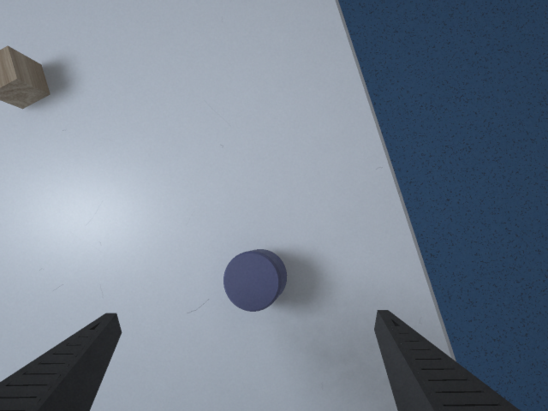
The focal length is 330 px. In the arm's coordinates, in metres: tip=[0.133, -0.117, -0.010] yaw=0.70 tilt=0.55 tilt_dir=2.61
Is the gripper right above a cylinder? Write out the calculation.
Cylinder: at (254, 279)
Going straight down, the gripper lands at: (265, 303)
Error right in the picture ≈ -0.005 m
Error up in the picture ≈ 0.011 m
Picture right, in the arm's axes = (cos(yaw), sin(yaw)) = (cos(0.70), sin(0.70)) = (0.765, 0.644)
Picture up, in the arm's axes = (-sin(yaw), cos(yaw)) = (-0.644, 0.765)
Move = error right × picture right + error up × picture up = -0.005 × (0.765, 0.644) + 0.011 × (-0.644, 0.765) = (-0.011, 0.005) m
New position = tip + move = (0.133, -0.117) + (-0.011, 0.005) = (0.122, -0.112) m
Length of the move = √((-0.011)² + 0.005²) = 0.012 m
Lined up (within 0.02 m)? 0.012 < 0.02, so yes
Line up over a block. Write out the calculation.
Block: at (20, 79)
Going straight down, the gripper lands at: (265, 303)
Error right in the picture ≈ -0.154 m
Error up in the picture ≈ 0.131 m
Picture right, in the arm's axes = (cos(yaw), sin(yaw)) = (cos(0.70), sin(0.70)) = (0.765, 0.644)
Picture up, in the arm's axes = (-sin(yaw), cos(yaw)) = (-0.644, 0.765)
Move = error right × picture right + error up × picture up = -0.154 × (0.765, 0.644) + 0.131 × (-0.644, 0.765) = (-0.202, 0.001) m
New position = tip + move = (0.133, -0.117) + (-0.202, 0.001) = (-0.069, -0.116) m
Length of the move = √((-0.202)² + 0.001²) = 0.202 m
Lined up already (within 0.02 m)? 0.202 ≥ 0.02, so no
